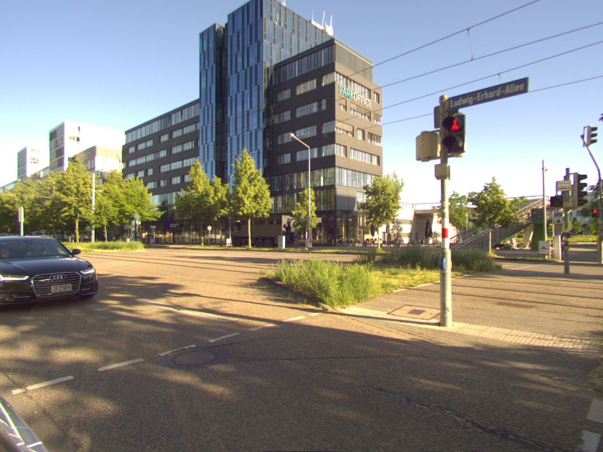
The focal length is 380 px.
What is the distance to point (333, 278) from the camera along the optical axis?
309 inches

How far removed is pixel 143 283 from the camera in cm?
1151

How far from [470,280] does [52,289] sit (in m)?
10.9

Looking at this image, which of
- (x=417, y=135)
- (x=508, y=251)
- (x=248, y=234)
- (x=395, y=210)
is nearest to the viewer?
(x=417, y=135)

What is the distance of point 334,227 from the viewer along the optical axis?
170 ft

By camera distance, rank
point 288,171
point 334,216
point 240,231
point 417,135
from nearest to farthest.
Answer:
point 417,135
point 240,231
point 334,216
point 288,171

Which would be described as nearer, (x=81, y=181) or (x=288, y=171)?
(x=81, y=181)

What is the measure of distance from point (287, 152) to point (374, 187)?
28.5 metres

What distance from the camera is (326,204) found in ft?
192

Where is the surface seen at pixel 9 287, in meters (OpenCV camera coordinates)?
(-5.86, 1.21, 7.56)

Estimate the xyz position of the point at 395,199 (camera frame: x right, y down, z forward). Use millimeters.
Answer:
(7611, -2084, 30482)

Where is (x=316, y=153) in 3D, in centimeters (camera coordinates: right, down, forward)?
(225, -1030, 5465)

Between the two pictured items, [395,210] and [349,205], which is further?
[349,205]

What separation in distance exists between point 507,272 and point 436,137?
1021 centimetres

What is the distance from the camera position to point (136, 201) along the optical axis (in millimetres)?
62852

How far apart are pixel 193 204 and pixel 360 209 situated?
79.6ft

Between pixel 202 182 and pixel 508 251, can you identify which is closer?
pixel 508 251

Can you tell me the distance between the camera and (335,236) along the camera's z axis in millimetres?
51930

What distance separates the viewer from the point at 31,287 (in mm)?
7822

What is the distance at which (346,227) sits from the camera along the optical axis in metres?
53.7

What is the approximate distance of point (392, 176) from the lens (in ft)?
253

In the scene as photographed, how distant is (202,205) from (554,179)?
41658 millimetres

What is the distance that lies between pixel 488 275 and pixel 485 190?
53.5 feet
